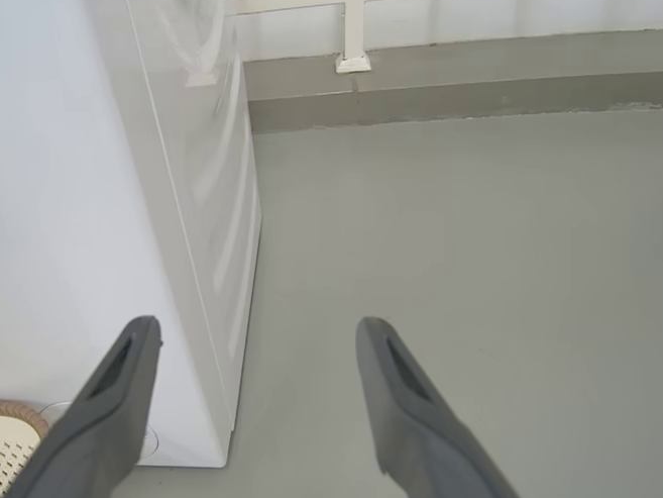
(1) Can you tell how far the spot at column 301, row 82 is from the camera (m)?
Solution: 1.113 m.
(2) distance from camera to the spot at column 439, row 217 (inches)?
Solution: 32.8 in.
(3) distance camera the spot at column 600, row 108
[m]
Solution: 1.103 m.
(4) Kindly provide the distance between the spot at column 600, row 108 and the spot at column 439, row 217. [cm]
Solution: 50.2 cm.
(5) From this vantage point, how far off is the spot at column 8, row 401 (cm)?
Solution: 37.5 cm.
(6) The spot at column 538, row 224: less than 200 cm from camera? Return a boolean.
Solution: True
